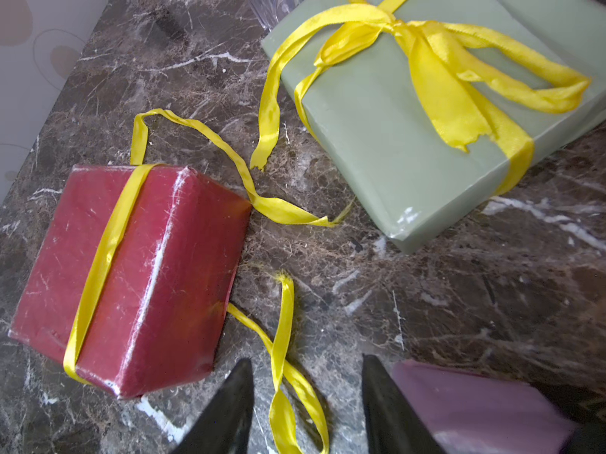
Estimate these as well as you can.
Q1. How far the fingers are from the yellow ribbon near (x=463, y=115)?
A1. 123mm

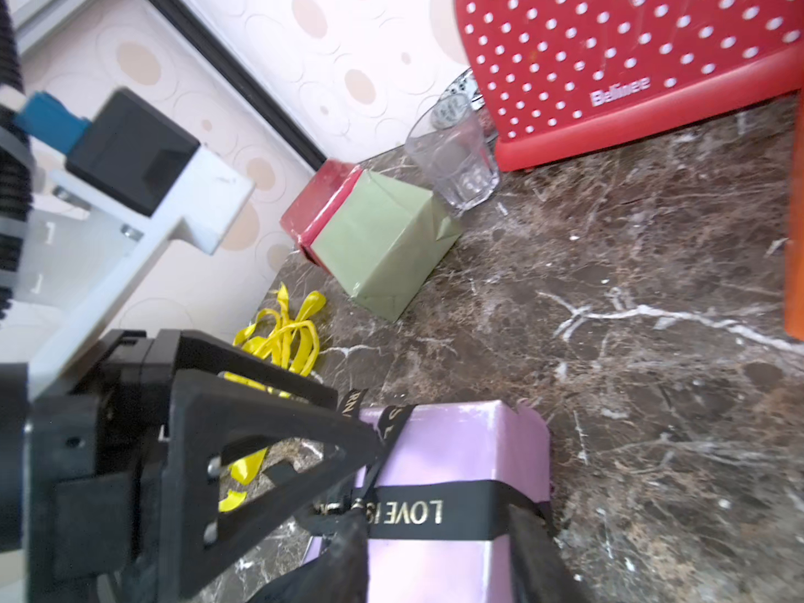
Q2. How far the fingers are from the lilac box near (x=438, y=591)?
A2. 105mm

